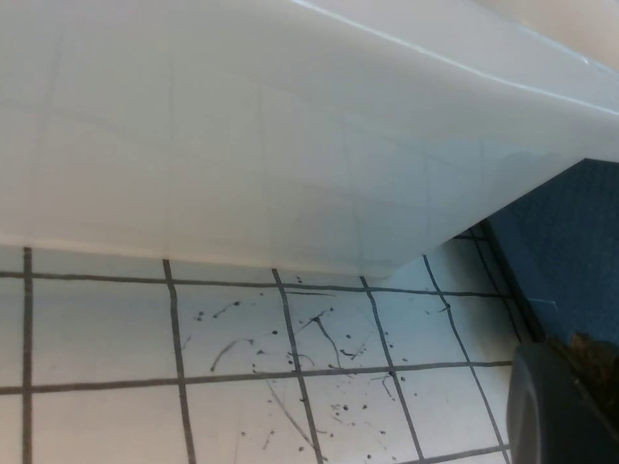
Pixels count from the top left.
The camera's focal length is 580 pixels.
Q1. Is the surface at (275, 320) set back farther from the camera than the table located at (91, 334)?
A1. Yes

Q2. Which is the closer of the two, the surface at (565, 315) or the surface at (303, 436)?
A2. The surface at (303, 436)

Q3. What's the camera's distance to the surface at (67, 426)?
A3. 185 millimetres

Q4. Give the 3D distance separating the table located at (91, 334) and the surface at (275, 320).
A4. 73 millimetres

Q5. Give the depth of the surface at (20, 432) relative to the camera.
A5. 178 millimetres

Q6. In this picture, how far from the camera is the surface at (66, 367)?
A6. 196 millimetres

